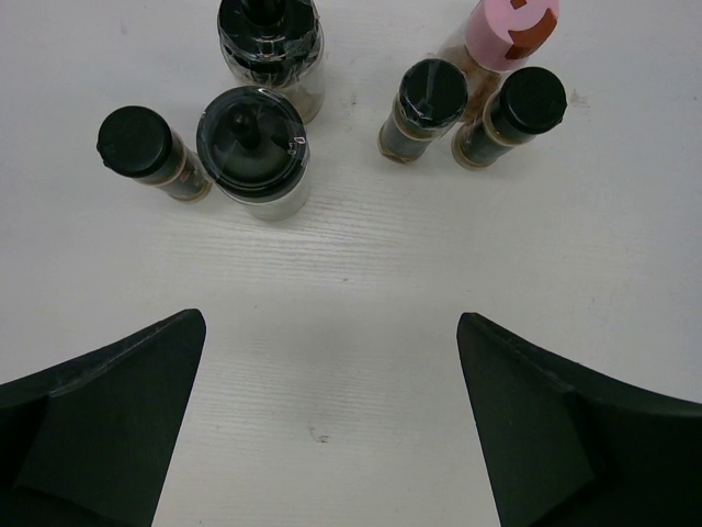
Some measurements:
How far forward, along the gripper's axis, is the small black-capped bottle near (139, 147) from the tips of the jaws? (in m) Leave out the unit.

0.121

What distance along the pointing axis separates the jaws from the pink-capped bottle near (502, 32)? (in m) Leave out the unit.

0.185

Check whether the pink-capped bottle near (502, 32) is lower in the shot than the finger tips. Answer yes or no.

no

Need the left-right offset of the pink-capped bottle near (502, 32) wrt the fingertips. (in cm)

9.6 to the right

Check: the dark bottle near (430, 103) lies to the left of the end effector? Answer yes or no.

no

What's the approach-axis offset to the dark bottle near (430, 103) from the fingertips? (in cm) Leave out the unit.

15.0

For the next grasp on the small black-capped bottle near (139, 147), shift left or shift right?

left

